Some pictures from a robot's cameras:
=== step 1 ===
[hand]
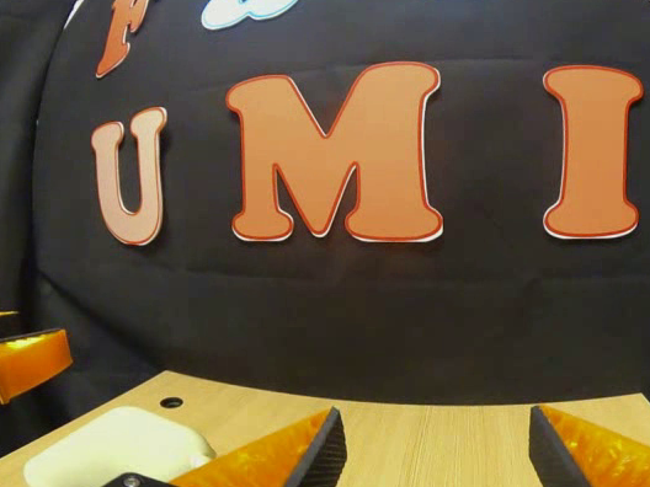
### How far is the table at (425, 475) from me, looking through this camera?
484 millimetres

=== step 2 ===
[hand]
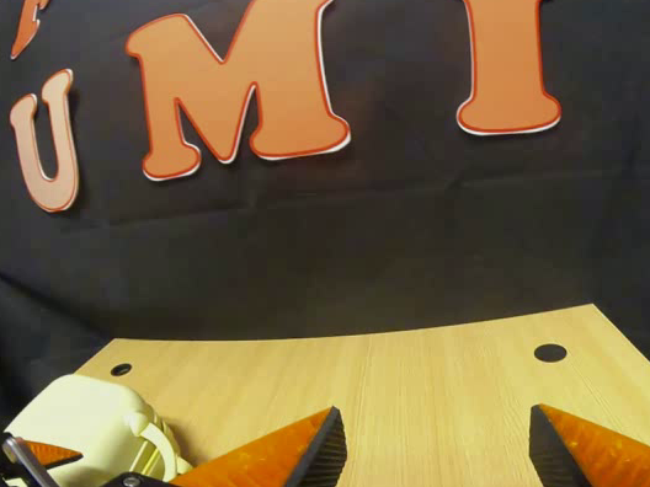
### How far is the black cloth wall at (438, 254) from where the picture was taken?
627 millimetres

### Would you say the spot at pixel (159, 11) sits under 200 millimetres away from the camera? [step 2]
no

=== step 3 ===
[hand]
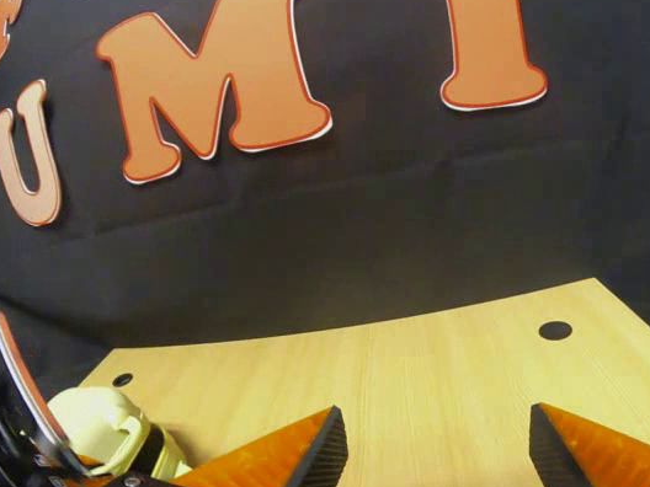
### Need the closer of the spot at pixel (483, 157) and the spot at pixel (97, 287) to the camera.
the spot at pixel (483, 157)

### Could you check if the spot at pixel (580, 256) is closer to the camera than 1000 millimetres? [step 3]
yes

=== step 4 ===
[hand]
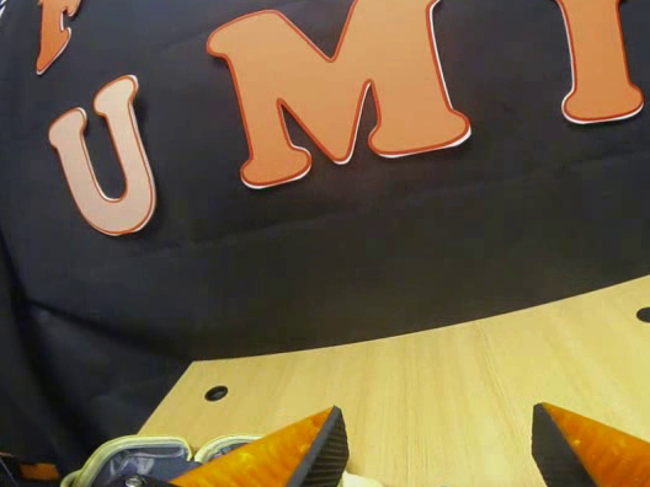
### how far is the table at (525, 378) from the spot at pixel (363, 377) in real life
280 millimetres

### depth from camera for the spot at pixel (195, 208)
677 millimetres

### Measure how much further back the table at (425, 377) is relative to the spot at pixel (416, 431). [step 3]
93 millimetres

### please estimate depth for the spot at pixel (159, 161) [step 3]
602 millimetres

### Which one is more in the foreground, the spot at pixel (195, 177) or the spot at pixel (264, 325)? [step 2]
the spot at pixel (195, 177)

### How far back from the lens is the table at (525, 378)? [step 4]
515 millimetres

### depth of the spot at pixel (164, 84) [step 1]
715 millimetres

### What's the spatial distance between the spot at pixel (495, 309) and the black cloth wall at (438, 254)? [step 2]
172 millimetres

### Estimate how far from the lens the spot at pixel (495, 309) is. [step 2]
658 millimetres

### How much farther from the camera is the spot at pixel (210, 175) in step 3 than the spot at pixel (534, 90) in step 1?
115 millimetres

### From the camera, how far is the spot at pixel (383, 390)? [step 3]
531 millimetres

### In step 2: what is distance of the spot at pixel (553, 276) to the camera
608 millimetres

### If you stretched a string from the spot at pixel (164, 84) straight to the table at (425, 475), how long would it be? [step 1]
925 millimetres

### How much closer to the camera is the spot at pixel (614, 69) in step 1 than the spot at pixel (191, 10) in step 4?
103 millimetres

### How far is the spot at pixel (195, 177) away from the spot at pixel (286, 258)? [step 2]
221 millimetres

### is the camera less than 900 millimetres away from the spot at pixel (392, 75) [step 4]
yes

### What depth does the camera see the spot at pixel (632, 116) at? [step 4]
480 millimetres

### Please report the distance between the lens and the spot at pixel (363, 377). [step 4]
664 millimetres

